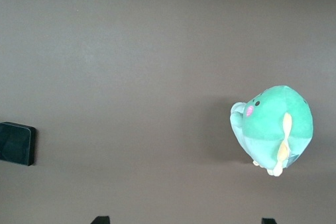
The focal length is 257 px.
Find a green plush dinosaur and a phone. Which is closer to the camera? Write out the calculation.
Green plush dinosaur: at (273, 128), depth ≈ 35.1 cm
Phone: at (16, 143), depth ≈ 53.8 cm
Comparison: 35.1 < 53.8
Closer to the camera: green plush dinosaur
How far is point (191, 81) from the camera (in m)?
0.520
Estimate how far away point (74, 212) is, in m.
0.576
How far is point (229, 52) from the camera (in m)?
0.508
